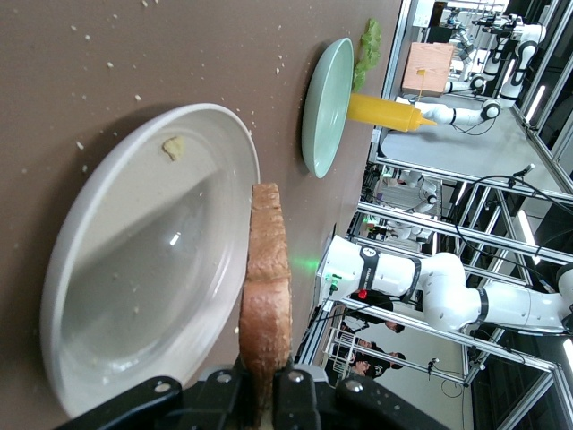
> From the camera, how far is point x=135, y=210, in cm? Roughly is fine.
Roughly 18 cm.
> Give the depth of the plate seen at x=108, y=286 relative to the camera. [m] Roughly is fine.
Roughly 0.18 m.
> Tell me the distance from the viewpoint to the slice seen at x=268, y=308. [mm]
Roughly 112 mm.
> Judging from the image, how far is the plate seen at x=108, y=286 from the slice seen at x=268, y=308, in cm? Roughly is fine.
Roughly 11 cm.
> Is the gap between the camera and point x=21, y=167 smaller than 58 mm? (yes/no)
No.
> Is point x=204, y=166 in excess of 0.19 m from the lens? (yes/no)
Yes.
